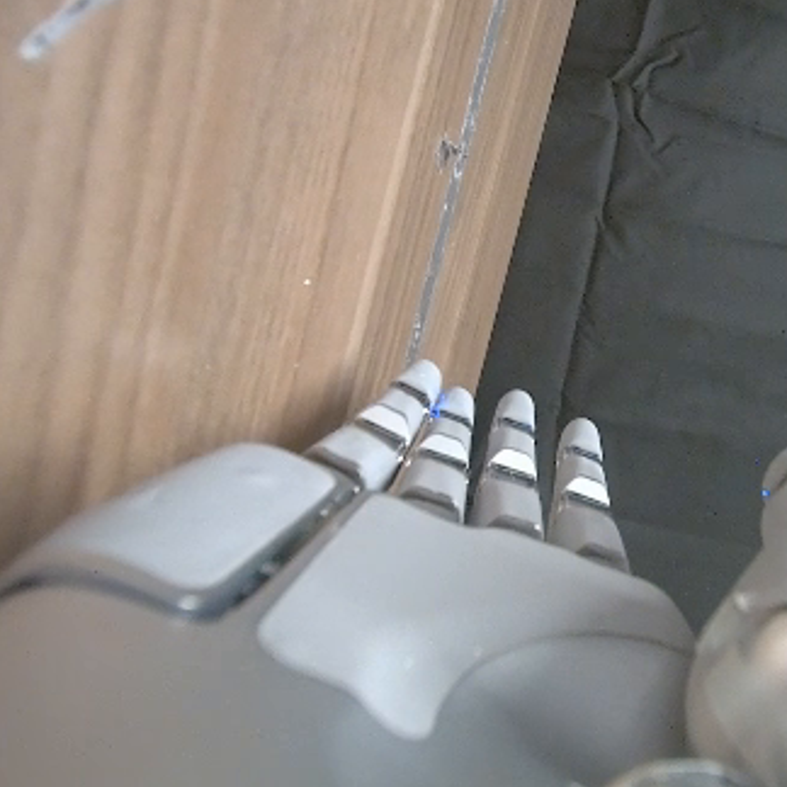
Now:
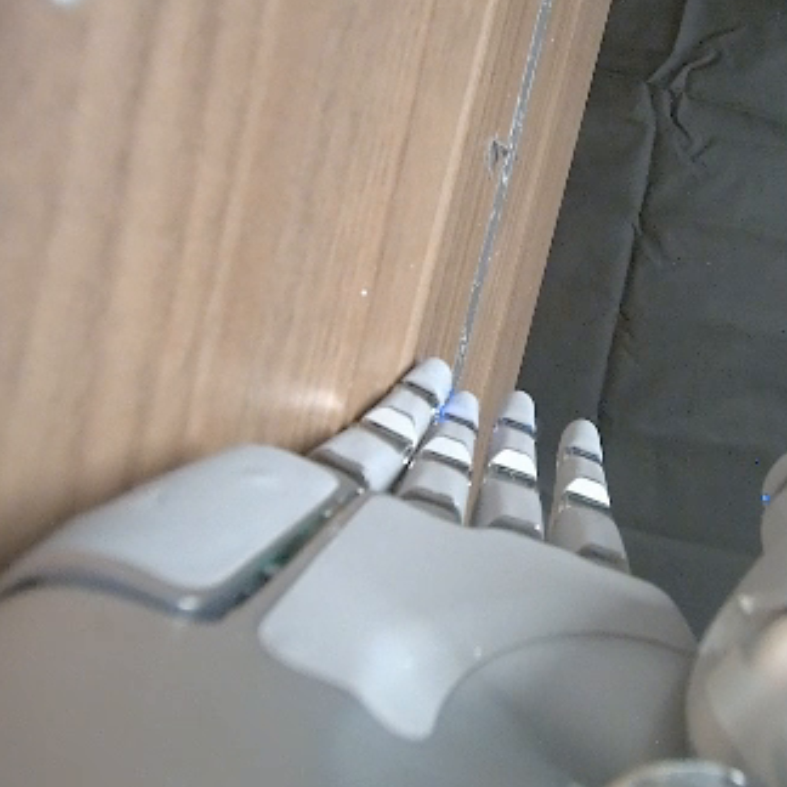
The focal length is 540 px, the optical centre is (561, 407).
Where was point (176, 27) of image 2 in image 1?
[123, 68]
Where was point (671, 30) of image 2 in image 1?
[635, 29]
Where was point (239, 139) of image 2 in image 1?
[181, 154]
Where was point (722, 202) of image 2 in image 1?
[682, 199]
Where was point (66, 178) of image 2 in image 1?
[32, 192]
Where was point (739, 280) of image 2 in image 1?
[697, 274]
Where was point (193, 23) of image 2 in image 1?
[137, 63]
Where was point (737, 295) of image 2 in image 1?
[695, 288]
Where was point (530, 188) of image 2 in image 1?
[489, 182]
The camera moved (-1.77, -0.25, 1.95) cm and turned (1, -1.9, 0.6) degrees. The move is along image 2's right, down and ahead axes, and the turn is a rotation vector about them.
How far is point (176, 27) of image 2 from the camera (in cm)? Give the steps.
Same point in image 1: (123, 68)
Lens distortion: small, but non-square pixels can throw off triangulation
Estimated depth: about 7.0 cm
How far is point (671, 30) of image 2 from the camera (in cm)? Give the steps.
Same point in image 1: (635, 29)
Lens distortion: small, but non-square pixels can throw off triangulation
Estimated depth: about 50.6 cm
